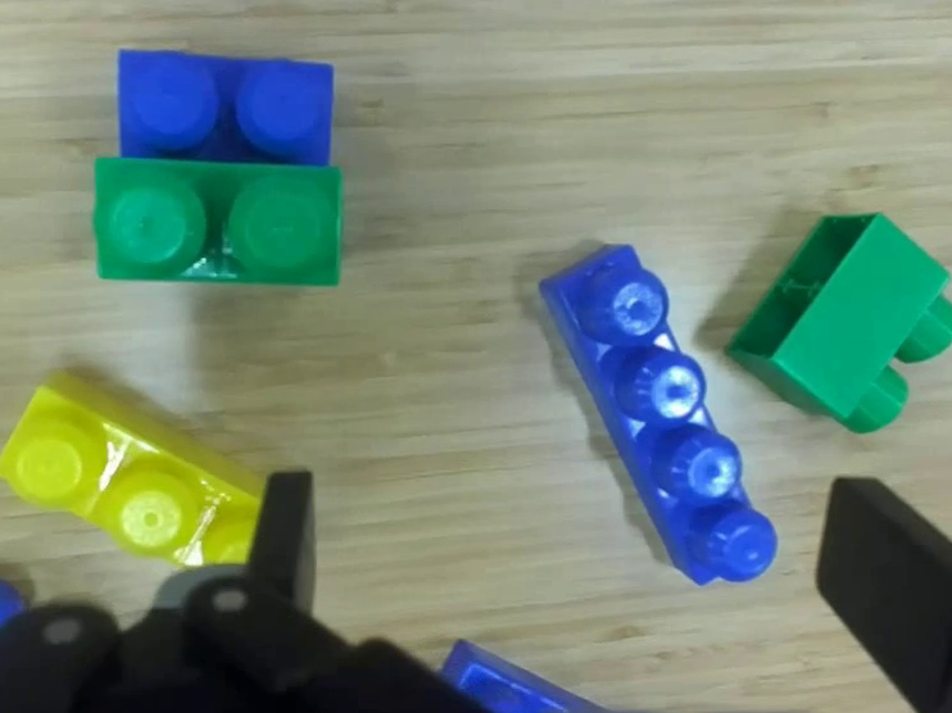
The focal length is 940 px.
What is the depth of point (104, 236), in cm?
22.5
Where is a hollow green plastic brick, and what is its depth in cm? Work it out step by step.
Location: (857, 312)
Opposite edges: (796, 403), (914, 243)
Span in pixels = sqrt((914 - 796)^2 + (403 - 243)^2) = 199 px
Physical span ≈ 6.8 cm
Distance = focal length * physical span / span in pixels = 940 * 6.8 / 199 = 32.1 cm
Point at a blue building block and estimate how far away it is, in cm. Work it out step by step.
Location: (607, 296)
Opposite edges: (587, 258), (742, 581)
Span in pixels = sqrt((742 - 587)^2 + (581 - 258)^2) = 358 px
Physical span ≈ 12.8 cm
Distance = focal length * physical span / span in pixels = 940 * 12.8 / 358 = 33.6 cm
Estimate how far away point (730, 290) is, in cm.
35.4
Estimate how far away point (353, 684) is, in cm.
9.2
